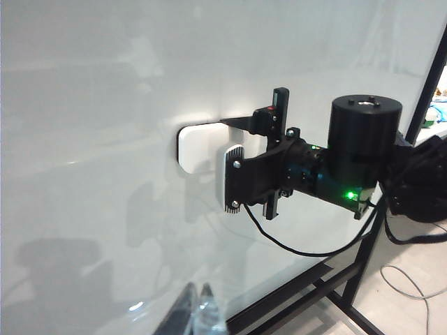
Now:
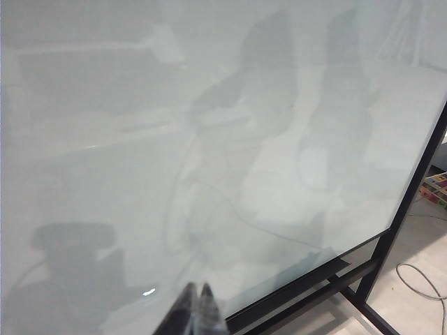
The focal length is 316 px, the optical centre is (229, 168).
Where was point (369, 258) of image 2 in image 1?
[353, 262]
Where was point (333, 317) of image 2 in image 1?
[321, 322]
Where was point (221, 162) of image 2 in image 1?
[203, 173]
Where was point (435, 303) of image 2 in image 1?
[419, 302]
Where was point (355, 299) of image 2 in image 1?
[341, 303]
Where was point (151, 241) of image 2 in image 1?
[136, 254]
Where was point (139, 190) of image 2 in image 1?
[123, 204]
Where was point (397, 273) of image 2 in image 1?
[381, 275]
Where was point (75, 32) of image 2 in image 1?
[55, 51]
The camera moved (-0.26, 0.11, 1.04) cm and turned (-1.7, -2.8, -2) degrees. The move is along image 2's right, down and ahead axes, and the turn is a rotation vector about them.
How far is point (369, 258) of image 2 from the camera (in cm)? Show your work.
In image 1: (353, 262)
Lens distortion: small
Without the rotation = (353, 262) rotated by (1.7, 2.8, 2) degrees = (367, 258)
Disparity in x = 367 - 369 = -2 px, too small to triangulate
Depth ~ 113.4 cm
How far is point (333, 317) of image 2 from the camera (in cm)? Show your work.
In image 1: (321, 322)
Lens distortion: small
Without the rotation = (321, 322) rotated by (1.7, 2.8, 2) degrees = (331, 316)
Disparity in x = 331 - 333 = -2 px, too small to triangulate
Depth ~ 130.6 cm
